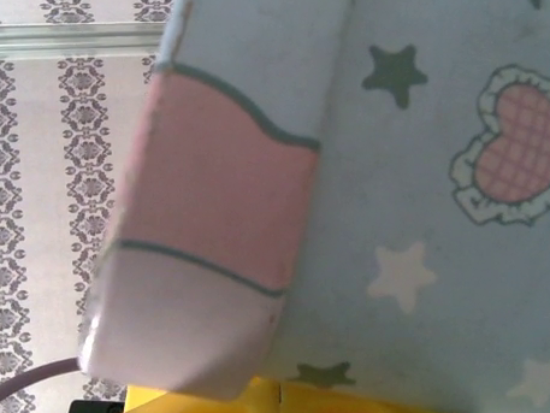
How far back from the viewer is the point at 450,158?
0.06 m

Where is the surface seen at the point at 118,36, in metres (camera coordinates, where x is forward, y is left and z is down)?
(0.772, 0.257, -0.279)

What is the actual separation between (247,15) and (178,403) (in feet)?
0.18

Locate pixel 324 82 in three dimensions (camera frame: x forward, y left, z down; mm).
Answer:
(58, -6, -15)

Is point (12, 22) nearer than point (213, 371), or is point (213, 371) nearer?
point (213, 371)

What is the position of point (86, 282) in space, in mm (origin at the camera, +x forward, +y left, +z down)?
(705, 280, 112)

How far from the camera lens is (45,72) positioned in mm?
752

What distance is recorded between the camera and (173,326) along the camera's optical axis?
0.06 meters

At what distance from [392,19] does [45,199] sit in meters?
0.75

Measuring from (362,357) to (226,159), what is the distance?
0.03m

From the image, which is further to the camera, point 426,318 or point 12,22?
point 12,22

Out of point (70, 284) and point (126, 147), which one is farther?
point (126, 147)

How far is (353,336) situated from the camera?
0.06 meters

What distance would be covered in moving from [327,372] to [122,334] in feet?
0.09

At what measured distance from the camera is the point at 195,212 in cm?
5.4

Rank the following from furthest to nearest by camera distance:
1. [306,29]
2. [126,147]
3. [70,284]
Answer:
[126,147] → [70,284] → [306,29]

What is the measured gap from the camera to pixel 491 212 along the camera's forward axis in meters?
0.06

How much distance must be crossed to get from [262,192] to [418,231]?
2.1cm

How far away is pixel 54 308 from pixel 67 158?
0.748 ft

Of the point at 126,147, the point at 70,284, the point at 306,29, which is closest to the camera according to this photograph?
the point at 306,29

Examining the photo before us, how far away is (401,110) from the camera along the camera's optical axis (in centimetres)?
5.9

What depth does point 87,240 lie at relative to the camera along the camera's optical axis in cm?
71.8

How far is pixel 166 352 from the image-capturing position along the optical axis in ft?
0.19
